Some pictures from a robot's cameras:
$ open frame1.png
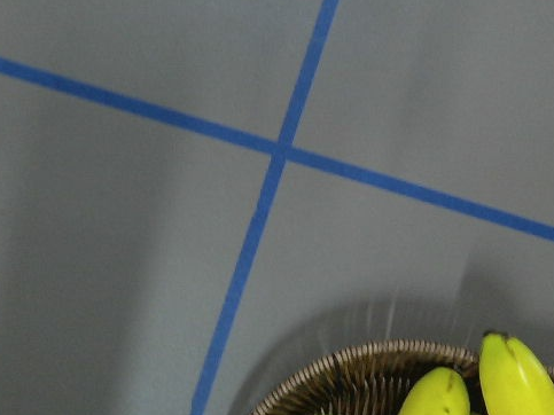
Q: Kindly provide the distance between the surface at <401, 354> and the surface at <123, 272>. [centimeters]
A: 18.4 cm
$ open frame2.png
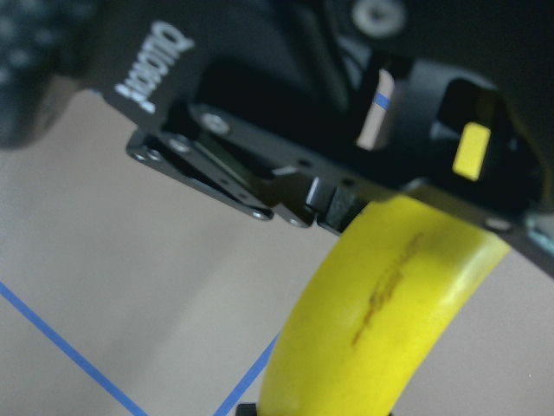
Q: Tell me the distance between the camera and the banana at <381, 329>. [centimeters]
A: 10.6 cm
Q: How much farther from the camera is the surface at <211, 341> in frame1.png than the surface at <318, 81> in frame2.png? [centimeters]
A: 27.8 cm
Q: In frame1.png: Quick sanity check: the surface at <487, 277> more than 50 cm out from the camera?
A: no
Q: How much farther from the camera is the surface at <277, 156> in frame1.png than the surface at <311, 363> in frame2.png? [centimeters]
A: 23.9 cm
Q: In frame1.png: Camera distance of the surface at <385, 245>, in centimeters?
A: 36.0 cm
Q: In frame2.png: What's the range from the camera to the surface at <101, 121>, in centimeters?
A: 42.4 cm
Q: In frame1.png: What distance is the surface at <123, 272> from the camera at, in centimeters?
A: 34.4 cm
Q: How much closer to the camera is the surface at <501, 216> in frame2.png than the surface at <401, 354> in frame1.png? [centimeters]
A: 24.7 cm
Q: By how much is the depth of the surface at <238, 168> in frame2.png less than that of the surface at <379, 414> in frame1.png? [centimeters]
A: 23.8 cm
